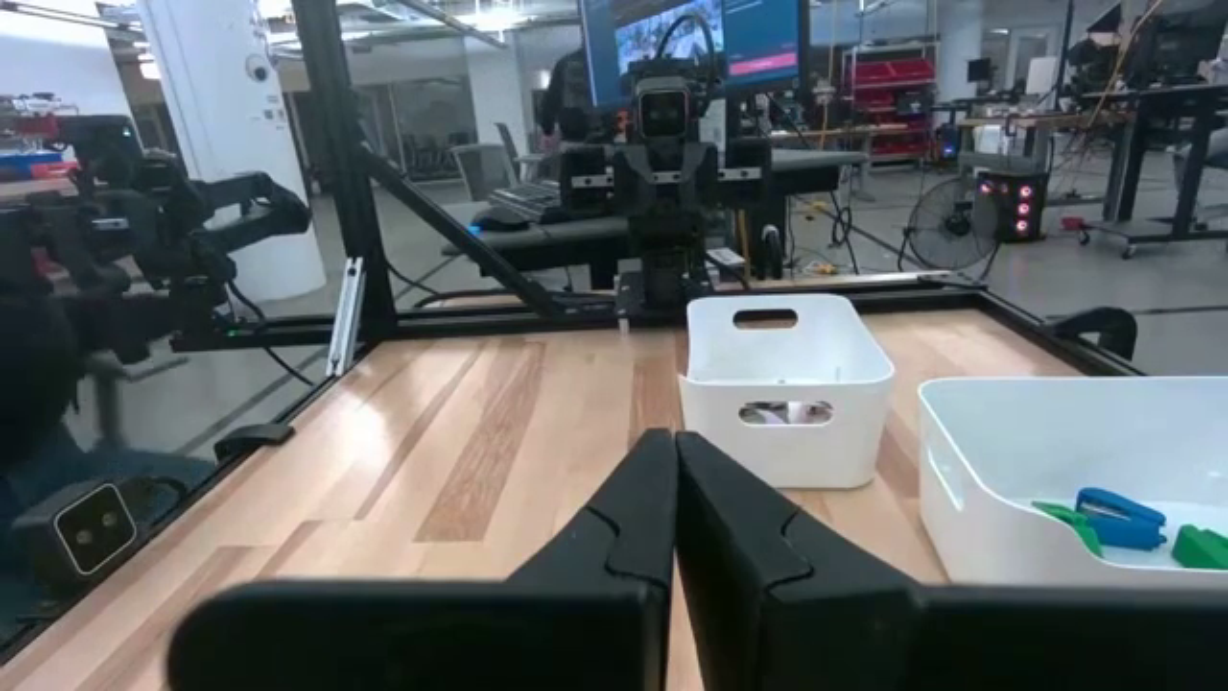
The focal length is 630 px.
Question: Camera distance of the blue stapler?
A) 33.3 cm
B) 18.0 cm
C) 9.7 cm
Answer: A

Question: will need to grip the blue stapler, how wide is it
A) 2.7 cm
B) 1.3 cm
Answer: A

